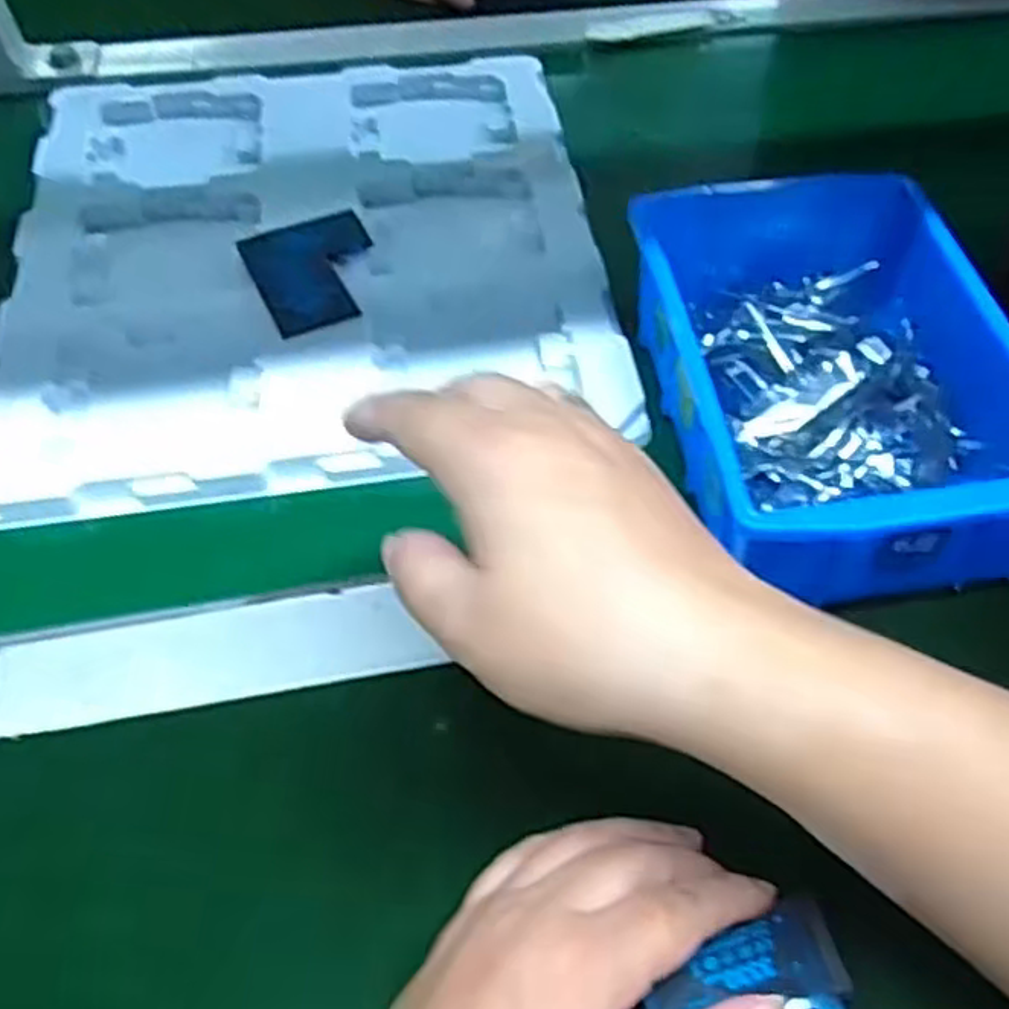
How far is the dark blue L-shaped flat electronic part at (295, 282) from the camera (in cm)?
45.4
